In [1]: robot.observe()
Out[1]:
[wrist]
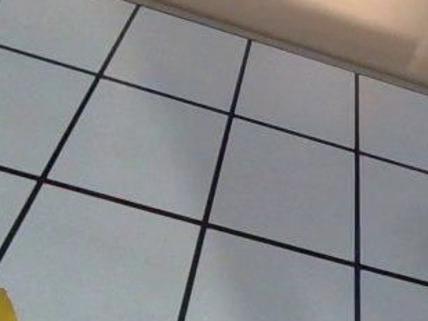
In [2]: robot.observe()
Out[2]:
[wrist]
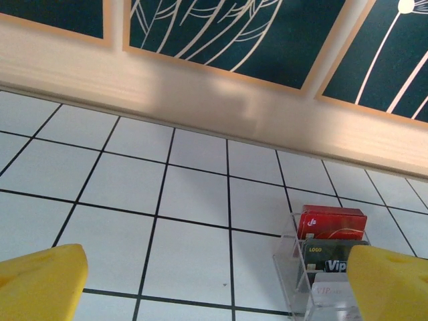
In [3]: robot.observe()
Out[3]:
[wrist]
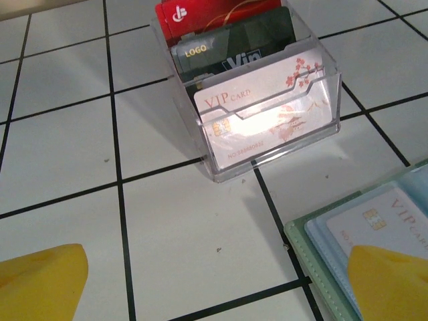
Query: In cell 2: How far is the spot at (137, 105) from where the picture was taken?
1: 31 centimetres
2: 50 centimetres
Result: 2
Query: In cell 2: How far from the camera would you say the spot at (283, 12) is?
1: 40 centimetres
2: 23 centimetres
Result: 1
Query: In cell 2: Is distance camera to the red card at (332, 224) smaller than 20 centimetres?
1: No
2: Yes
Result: 1
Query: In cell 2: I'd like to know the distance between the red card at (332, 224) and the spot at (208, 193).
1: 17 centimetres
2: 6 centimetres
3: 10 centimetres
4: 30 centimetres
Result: 1
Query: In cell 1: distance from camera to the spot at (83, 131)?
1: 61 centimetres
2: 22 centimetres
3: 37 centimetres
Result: 3
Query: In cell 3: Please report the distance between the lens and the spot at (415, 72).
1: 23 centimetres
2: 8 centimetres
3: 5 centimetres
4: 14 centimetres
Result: 1
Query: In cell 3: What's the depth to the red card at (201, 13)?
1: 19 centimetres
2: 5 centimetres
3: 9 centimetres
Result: 1
